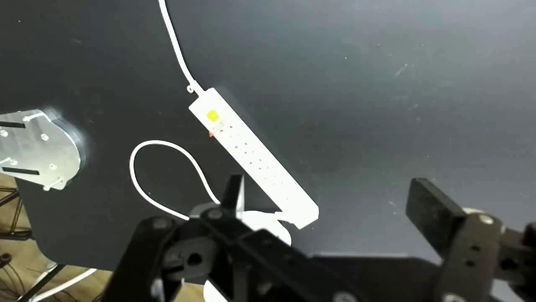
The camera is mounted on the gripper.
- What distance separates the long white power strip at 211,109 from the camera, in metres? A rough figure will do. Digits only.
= 0.56
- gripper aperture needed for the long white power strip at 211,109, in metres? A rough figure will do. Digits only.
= 0.06
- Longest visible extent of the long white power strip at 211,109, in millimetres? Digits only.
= 324
